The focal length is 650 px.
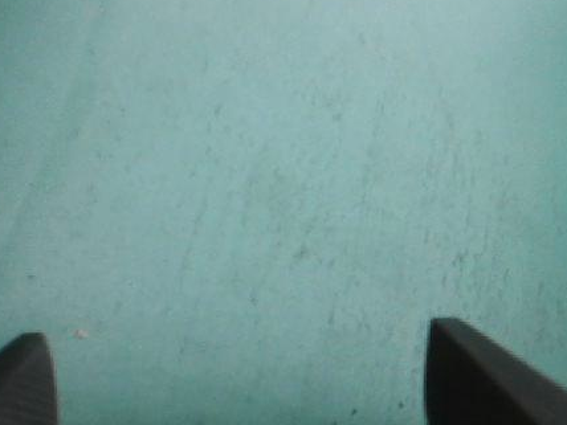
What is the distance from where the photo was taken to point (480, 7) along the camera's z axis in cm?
43.2

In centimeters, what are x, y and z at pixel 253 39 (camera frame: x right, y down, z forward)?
(-1.5, -8.4, 31.7)

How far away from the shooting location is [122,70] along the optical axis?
0.271 metres

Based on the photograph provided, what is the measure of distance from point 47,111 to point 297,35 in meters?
0.141

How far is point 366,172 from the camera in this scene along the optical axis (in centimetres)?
34.4

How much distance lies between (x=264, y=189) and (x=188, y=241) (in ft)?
0.158

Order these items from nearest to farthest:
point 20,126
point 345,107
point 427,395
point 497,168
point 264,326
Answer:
1. point 427,395
2. point 20,126
3. point 264,326
4. point 345,107
5. point 497,168

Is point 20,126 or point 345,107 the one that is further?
point 345,107

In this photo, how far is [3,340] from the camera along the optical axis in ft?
0.735

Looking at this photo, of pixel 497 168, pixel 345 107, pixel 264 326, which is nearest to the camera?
pixel 264 326

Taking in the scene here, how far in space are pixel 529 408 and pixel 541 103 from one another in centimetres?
40.0

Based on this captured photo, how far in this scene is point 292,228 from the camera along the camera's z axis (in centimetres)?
30.9

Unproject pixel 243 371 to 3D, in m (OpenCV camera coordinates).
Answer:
(-0.017, 0.068, 0.280)

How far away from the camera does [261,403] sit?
0.282 meters

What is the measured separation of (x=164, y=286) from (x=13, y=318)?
61mm

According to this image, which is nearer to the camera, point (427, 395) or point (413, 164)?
point (427, 395)

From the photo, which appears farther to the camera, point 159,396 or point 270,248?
point 270,248

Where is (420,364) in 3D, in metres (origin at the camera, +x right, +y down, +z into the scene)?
(0.069, 0.078, 0.342)

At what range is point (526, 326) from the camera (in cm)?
39.8

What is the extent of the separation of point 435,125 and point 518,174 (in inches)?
2.94

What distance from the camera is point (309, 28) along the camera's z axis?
0.340m

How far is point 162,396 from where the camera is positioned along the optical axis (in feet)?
0.840
